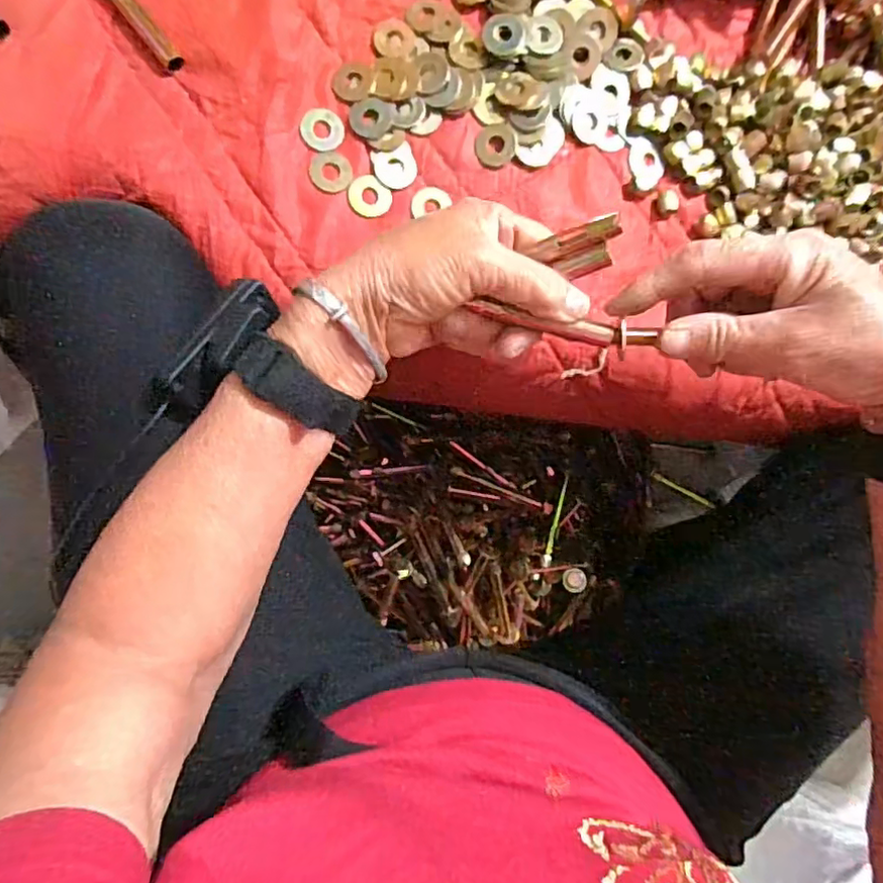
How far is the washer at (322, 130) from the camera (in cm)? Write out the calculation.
Edge pixels: (299, 129), (345, 129)
Physical span ≈ 2.7 cm
Apparent span = 345 - 299 = 46 px
Focal length ≈ 600 px
Distance from the camera = focal length * physical span / apparent span = 600 * 2.7 / 46 = 35.2 cm
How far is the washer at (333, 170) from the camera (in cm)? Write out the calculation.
Edge pixels: (308, 173), (352, 173)
Physical span ≈ 2.6 cm
Apparent span = 352 - 308 = 44 px
Distance from the camera = focal length * physical span / apparent span = 600 * 2.6 / 44 = 35.5 cm
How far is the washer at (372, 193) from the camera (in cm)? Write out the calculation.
Edge pixels: (347, 196), (392, 196)
Physical span ≈ 2.7 cm
Apparent span = 392 - 347 = 45 px
Distance from the camera = focal length * physical span / apparent span = 600 * 2.7 / 45 = 36.0 cm
